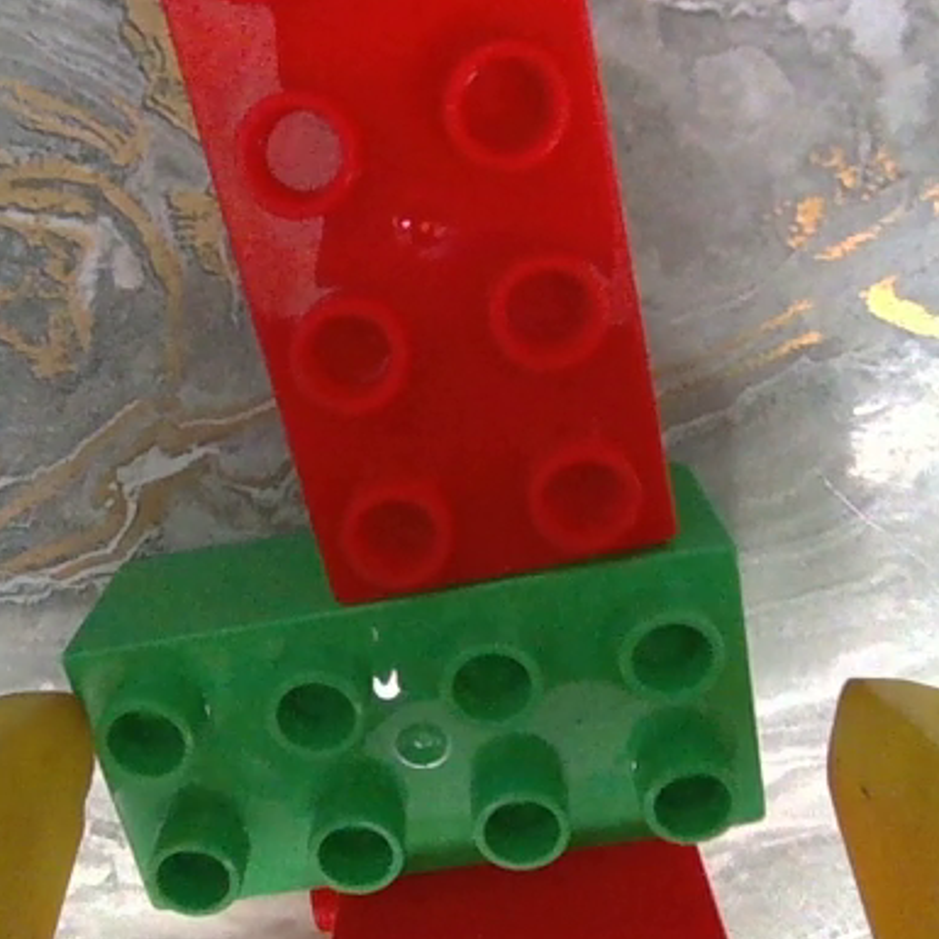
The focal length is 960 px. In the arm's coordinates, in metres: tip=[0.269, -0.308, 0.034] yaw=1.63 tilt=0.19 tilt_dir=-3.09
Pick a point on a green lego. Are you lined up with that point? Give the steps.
Green lego: pixel (428, 732)
Where the gripper would land: (452, 739)
Error right in the picture ≈ -0.003 m
Error up in the picture ≈ 0.002 m
Picture right, in the arm's axes = (cos(yaw), sin(yaw)) = (cos(1.63), sin(1.63)) = (-0.059, 0.998)
Picture up, in the arm's axes = (-sin(yaw), cos(yaw)) = (-0.998, -0.059)
Move = error right × picture right + error up × picture up = -0.003 × (-0.059, 0.998) + 0.002 × (-0.998, -0.059) = (-0.002, -0.003) m
New position = tip + move = (0.269, -0.308) + (-0.002, -0.003) = (0.267, -0.311) m
Length of the move = √((-0.002)² + (-0.003)²) = 0.004 m
Lined up (within 0.02 m)? 0.004 < 0.02, so yes
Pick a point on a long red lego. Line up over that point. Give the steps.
Long red lego: pixel (415, 184)
Where the gripper would land: (452, 739)
Error right in the picture ≈ -0.003 m
Error up in the picture ≈ 0.053 m
Picture right, in the arm's axes = (cos(yaw), sin(yaw)) = (cos(1.63), sin(1.63)) = (-0.059, 0.998)
Picture up, in the arm's axes = (-sin(yaw), cos(yaw)) = (-0.998, -0.059)
Move = error right × picture right + error up × picture up = -0.003 × (-0.059, 0.998) + 0.053 × (-0.998, -0.059) = (-0.053, -0.006) m
New position = tip + move = (0.269, -0.308) + (-0.053, -0.006) = (0.216, -0.314) m
Length of the move = √((-0.053)² + (-0.006)²) = 0.053 m
Lined up before moving (within 0.02 m)? 0.053 ≥ 0.02, so no
